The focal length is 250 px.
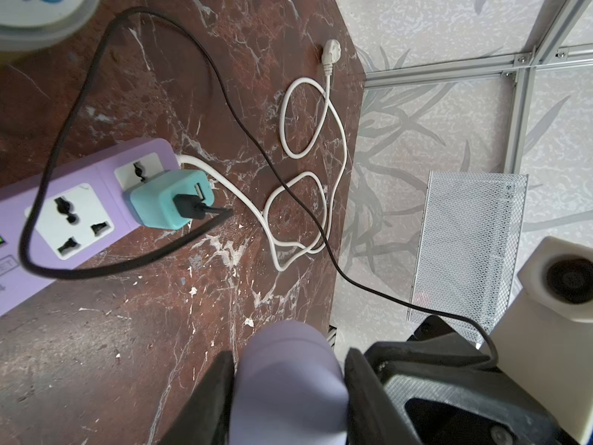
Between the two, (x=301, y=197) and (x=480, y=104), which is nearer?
(x=301, y=197)

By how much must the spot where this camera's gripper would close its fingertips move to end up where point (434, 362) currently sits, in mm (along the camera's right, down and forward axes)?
(64, 8, 17)

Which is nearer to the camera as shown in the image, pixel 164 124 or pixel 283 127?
pixel 164 124

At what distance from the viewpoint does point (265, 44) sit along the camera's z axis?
0.32 metres

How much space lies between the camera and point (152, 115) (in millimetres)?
209

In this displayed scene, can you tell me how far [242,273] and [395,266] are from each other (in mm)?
533

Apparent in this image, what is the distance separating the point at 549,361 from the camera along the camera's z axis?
4.87 inches

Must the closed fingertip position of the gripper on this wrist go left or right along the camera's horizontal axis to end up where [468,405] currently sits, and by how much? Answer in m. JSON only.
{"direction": "right", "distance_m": 0.073}

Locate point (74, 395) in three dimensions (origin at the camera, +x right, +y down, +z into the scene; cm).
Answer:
(-17.0, 12.4, 18.6)

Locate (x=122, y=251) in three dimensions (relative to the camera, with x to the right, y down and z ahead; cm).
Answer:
(-14.5, 2.3, 20.3)

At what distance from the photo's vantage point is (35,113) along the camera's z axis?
0.482ft

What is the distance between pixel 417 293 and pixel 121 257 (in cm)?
59.8

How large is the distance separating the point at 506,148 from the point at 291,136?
555 millimetres

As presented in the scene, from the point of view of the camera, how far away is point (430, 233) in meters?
0.65

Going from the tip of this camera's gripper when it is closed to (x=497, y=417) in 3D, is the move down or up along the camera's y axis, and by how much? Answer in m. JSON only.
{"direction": "down", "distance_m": 0.025}

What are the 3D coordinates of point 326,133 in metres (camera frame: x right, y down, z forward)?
(0.062, -0.177, 0.529)

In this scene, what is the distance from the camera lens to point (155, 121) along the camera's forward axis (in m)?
0.21

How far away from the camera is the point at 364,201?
0.78m

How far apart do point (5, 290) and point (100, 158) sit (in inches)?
3.29

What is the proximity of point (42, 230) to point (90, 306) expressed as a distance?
7.8cm

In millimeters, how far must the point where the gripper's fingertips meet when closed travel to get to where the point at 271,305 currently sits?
343

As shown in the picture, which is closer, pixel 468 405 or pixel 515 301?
pixel 468 405

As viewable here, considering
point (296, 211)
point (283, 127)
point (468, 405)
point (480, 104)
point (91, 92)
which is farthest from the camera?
point (480, 104)

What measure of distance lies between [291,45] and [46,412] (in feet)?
1.51

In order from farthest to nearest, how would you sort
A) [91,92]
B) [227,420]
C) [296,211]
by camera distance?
[296,211] > [91,92] > [227,420]

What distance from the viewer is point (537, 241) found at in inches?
23.54

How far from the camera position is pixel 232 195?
30.8cm
